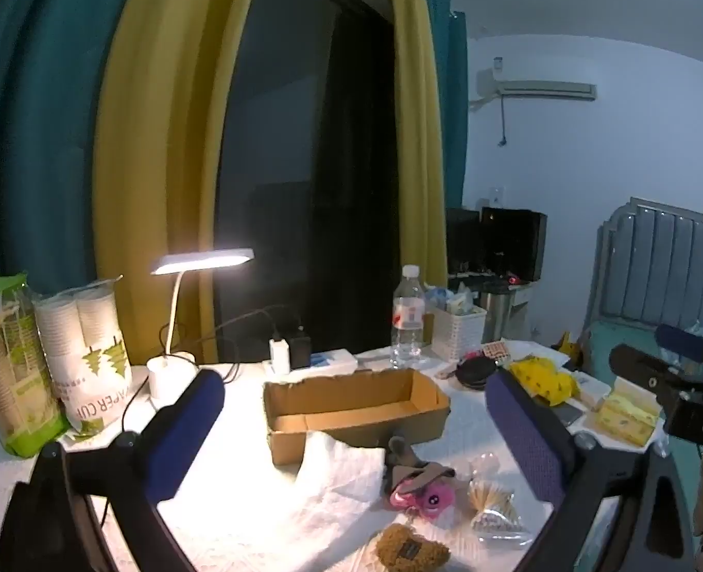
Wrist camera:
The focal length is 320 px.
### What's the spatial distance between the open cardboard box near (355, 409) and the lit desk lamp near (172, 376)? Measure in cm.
31.5 cm

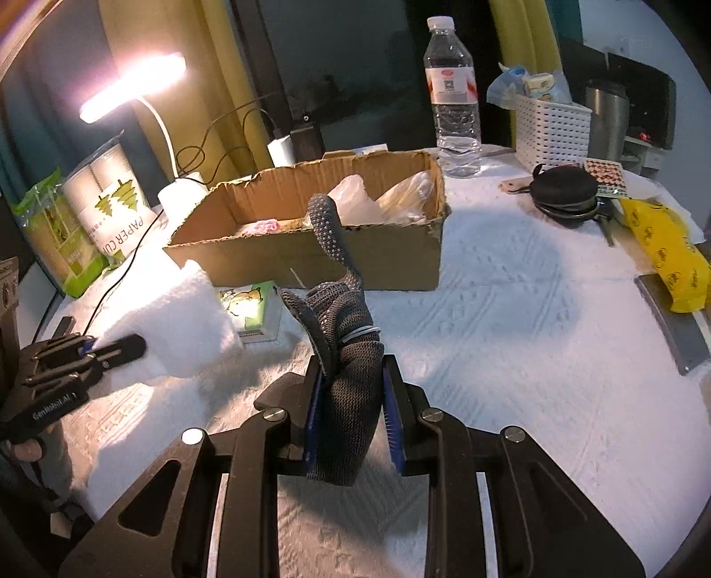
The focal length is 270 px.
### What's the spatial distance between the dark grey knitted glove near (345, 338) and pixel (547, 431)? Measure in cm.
12.7 cm

